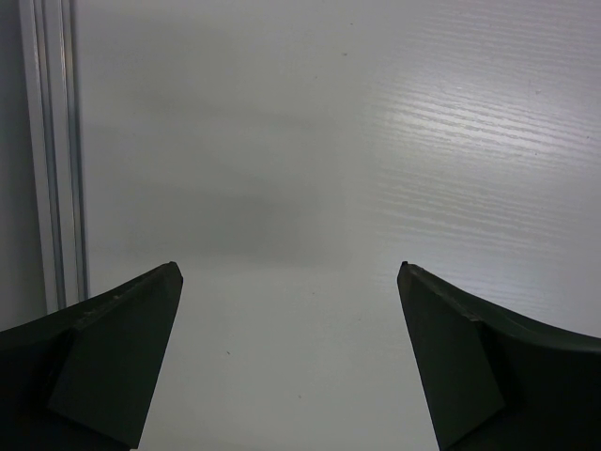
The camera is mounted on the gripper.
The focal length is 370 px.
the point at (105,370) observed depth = 0.095 metres.
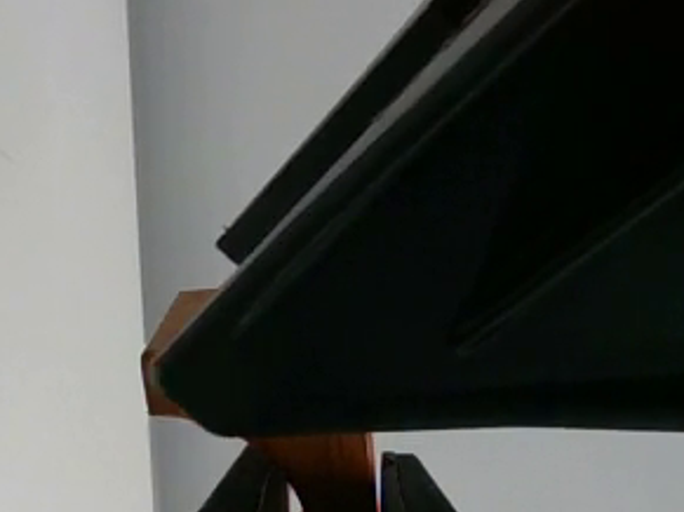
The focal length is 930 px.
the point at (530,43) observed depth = 0.096 metres.
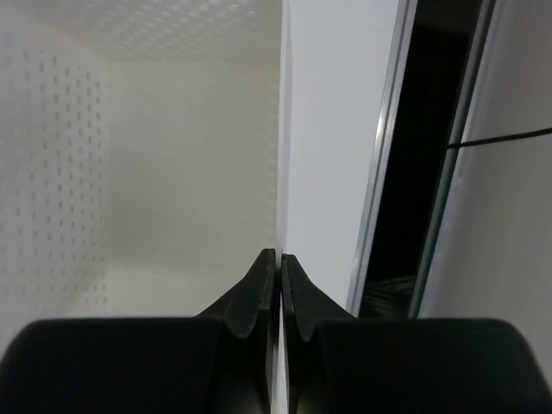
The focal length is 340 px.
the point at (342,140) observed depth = 0.330 metres.
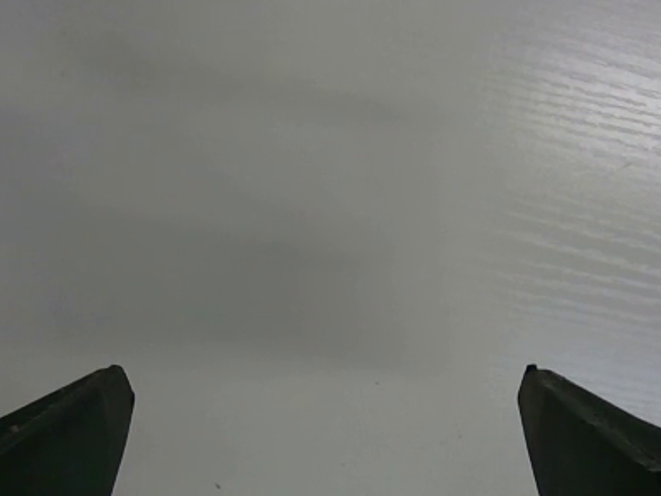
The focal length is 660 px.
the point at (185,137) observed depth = 0.241 metres.
